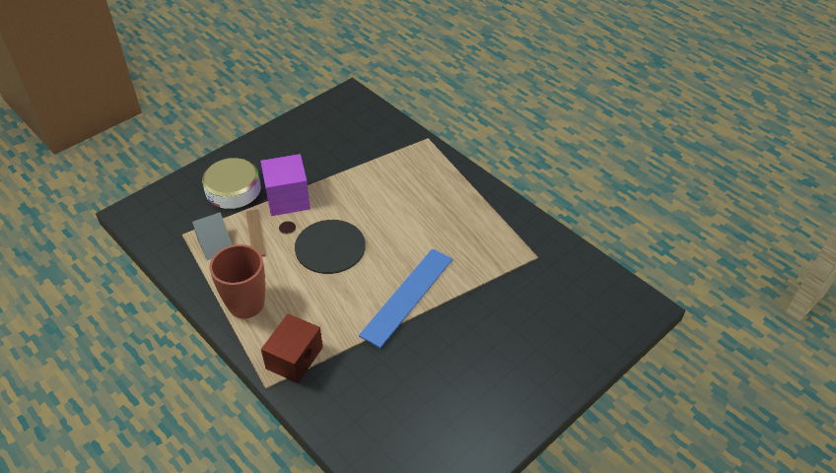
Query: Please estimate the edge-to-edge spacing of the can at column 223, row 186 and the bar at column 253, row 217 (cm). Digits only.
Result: 1.4
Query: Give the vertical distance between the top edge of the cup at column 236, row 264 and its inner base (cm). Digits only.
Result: 8.0
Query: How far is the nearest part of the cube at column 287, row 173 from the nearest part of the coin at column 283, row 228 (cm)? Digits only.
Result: 1.8
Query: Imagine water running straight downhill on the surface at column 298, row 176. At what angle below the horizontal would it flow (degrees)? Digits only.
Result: 2
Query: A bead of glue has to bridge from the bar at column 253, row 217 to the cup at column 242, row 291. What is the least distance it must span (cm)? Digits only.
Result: 5.6
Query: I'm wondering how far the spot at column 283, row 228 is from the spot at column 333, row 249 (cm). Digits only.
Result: 9.0
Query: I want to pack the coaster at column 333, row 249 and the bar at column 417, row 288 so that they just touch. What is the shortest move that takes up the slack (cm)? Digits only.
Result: 7.6
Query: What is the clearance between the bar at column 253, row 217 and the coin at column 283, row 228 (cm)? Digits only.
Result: 2.6
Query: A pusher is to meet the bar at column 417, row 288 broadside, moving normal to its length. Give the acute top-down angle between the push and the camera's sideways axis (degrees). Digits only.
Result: 32
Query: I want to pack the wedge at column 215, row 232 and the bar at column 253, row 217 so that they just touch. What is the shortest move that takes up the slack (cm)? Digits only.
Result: 2.4
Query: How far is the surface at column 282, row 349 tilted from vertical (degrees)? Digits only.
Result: 90
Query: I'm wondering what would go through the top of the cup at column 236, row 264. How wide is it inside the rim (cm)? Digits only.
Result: 6.2
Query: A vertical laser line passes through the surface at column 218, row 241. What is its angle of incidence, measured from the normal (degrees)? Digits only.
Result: 42
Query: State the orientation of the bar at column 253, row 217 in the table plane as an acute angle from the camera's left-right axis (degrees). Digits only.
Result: 76
